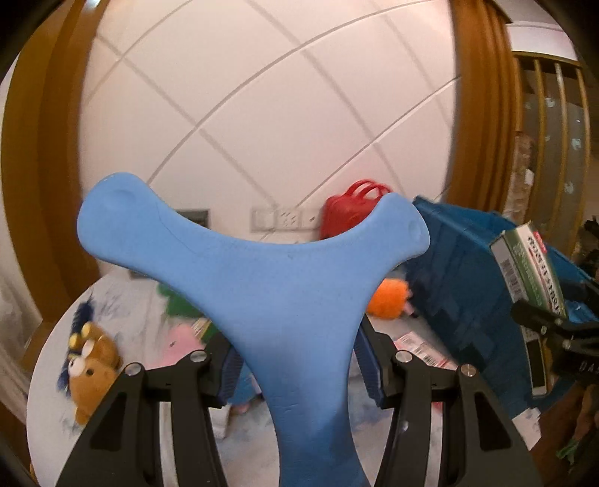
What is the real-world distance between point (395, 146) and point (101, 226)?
0.899 meters

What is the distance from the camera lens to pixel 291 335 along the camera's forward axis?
0.098m

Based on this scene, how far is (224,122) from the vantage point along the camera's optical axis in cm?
57.6

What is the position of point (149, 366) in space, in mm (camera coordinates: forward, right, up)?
(347, -296, -224)

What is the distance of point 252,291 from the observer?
0.102 metres

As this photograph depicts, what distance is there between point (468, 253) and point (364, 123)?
0.562 meters

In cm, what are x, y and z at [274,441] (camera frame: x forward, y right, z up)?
(26.8, -3.6, -29.1)

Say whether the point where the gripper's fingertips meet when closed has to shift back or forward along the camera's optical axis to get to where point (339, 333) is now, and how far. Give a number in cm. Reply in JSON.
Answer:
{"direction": "back", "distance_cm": 2.8}

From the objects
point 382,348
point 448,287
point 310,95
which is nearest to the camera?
point 382,348

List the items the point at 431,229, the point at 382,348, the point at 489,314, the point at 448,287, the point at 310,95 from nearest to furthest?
the point at 382,348, the point at 489,314, the point at 448,287, the point at 431,229, the point at 310,95

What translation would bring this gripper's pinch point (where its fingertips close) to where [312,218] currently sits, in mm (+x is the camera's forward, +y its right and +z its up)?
(655, 51, 155)

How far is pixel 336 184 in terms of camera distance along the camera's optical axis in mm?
763

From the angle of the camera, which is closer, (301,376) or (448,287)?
(301,376)

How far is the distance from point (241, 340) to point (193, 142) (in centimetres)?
67.0

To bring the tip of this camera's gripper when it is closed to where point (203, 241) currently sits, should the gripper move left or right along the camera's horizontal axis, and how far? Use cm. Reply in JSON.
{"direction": "left", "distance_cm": 4.5}

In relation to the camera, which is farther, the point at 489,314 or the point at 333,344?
the point at 489,314

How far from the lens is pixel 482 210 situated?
0.828 m

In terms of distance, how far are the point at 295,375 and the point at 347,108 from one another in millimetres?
785

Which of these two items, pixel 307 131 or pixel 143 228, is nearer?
pixel 143 228

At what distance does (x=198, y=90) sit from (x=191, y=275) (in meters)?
0.680

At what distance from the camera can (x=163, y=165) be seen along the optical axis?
57.7 centimetres

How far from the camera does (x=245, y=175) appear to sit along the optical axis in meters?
0.670

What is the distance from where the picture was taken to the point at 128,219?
91 millimetres

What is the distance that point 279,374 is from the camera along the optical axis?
0.306 feet

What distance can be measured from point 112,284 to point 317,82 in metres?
0.903

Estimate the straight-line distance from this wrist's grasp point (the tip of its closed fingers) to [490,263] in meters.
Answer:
0.379

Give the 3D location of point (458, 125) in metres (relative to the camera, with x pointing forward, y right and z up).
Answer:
(0.719, 0.713, 0.569)
